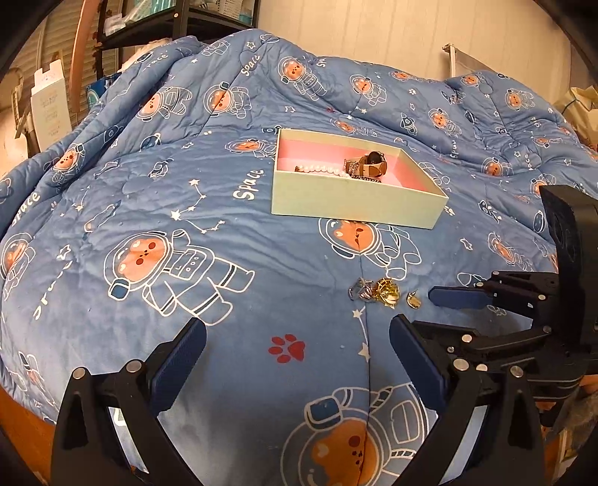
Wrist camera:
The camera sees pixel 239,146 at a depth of 34 cm.
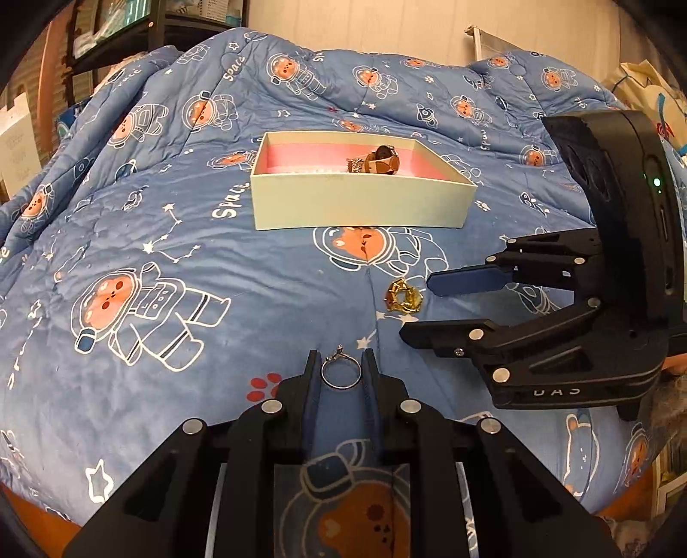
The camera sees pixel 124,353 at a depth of 11 cm.
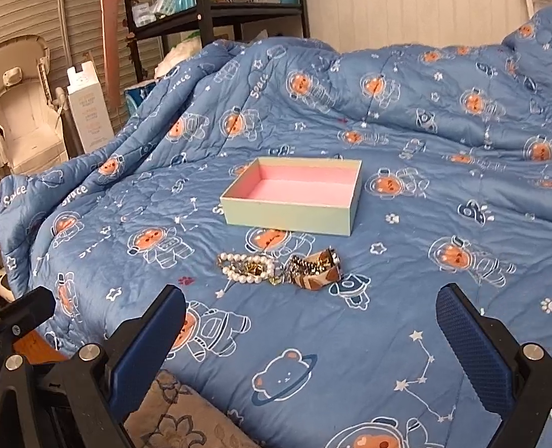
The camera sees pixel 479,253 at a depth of 34 cm.
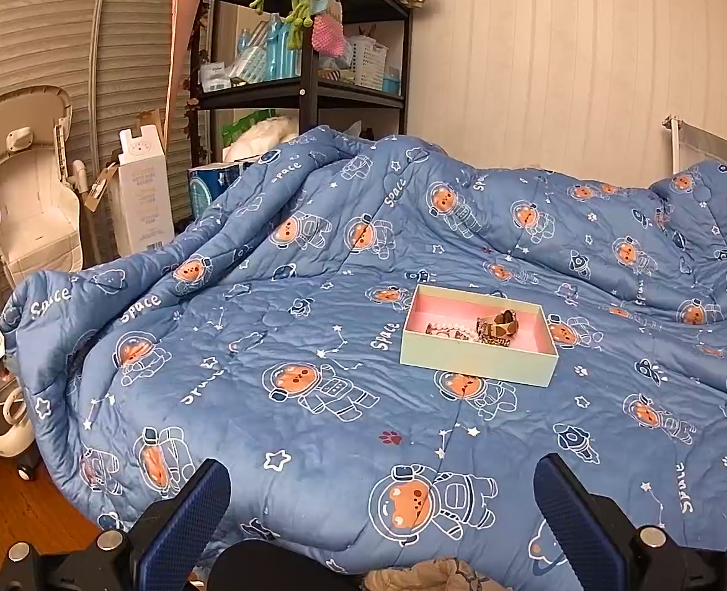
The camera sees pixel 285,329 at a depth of 52 cm.
